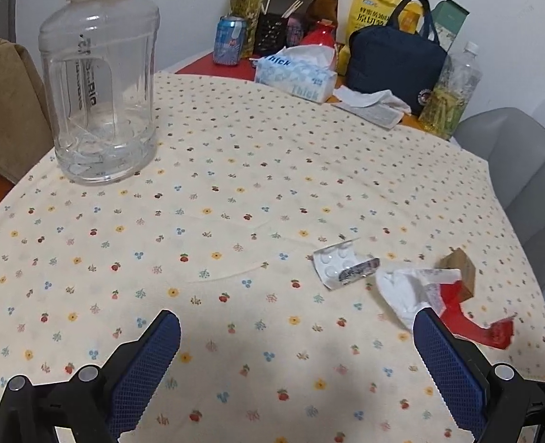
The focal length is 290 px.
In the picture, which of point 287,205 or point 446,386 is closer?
point 446,386

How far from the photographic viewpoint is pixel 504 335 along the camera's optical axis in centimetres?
15.5

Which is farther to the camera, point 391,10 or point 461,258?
point 391,10

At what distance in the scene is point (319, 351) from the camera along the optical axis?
0.187 m

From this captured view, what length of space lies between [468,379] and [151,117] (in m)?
0.334

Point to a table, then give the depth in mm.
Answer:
(248, 191), 294 mm

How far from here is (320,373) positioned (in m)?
0.175

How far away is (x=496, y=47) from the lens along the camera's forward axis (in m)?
0.663

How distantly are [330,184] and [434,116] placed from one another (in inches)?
15.48

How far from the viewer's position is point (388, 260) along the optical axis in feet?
0.849

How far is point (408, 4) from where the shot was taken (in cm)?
54.1

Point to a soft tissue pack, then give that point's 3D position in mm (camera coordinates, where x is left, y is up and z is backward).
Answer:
(296, 76), at (-38, 255, -474)

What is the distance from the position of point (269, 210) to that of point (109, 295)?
162mm

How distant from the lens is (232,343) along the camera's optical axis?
0.594ft

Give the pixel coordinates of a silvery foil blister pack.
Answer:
(343, 265)

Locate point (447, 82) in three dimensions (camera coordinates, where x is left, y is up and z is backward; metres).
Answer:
(-0.351, 0.291, -0.477)

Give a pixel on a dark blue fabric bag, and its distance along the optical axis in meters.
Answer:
[396, 60], 0.532 meters

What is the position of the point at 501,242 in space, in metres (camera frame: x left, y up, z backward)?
(-0.320, -0.028, -0.322)

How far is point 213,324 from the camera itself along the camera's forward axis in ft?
0.619

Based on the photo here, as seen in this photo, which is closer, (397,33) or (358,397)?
(358,397)

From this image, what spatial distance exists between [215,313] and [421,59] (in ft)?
2.096

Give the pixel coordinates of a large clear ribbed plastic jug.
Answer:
(100, 86)
